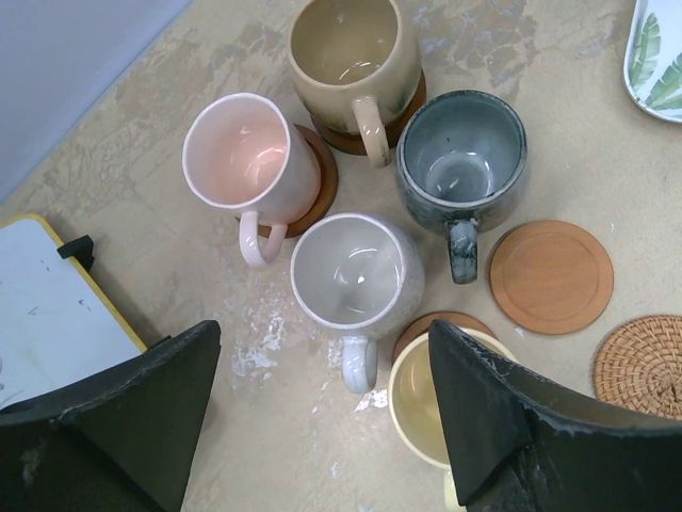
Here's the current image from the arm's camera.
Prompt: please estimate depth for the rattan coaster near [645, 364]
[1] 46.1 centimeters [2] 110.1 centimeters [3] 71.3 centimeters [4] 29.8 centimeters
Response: 4

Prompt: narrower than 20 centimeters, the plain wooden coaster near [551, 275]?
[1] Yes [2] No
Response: 1

